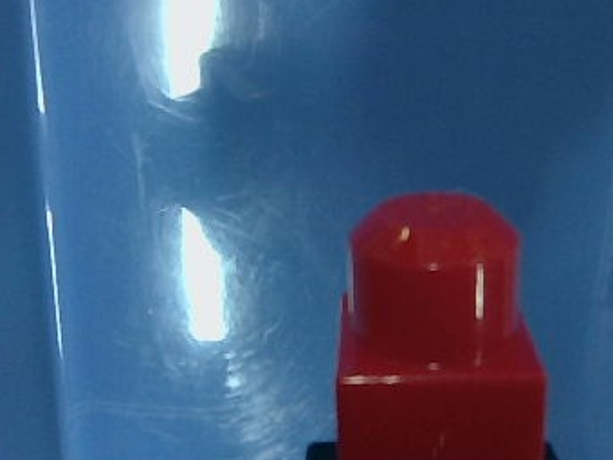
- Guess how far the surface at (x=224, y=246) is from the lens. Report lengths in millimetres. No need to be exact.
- About 209 millimetres.
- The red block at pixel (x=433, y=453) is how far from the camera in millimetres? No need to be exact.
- About 133 millimetres.
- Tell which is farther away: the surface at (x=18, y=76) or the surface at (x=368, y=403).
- The surface at (x=18, y=76).
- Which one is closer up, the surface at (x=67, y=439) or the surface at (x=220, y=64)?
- The surface at (x=220, y=64).
